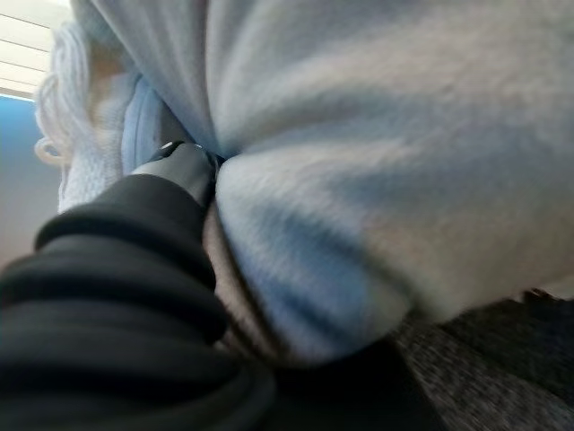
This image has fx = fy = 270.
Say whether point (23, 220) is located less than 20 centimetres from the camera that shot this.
nope

